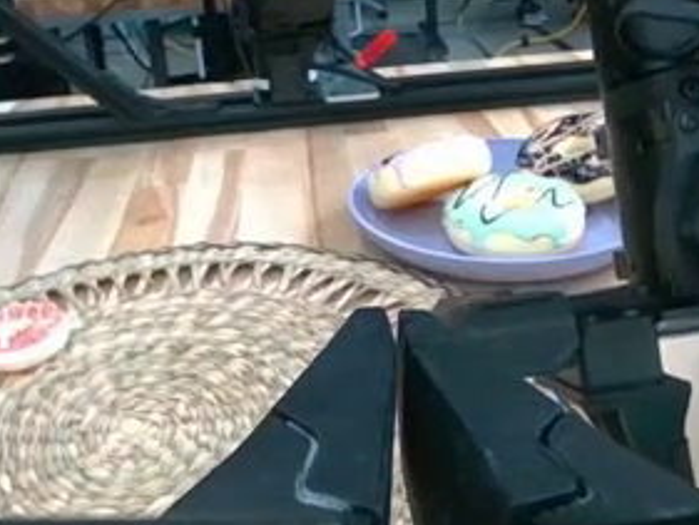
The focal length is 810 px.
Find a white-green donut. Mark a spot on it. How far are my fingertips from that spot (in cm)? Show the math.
Where the fingertips would meet: at (411, 359), depth ≈ 10.9 cm
White-green donut: at (503, 207), depth ≈ 47.3 cm
Ahead = object depth - fingertip depth = 47.3 - 10.9 = 36.4 cm
Right of the fingertips ≈ 8.9 cm
Down from the fingertips ≈ -2.7 cm
Distance = √(ahead² + right² + down²) = √(36.4² + 8.9² + (-2.7)²) = 37.6 cm
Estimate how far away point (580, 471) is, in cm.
6.4
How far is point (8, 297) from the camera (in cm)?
47.6
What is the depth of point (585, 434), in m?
0.072
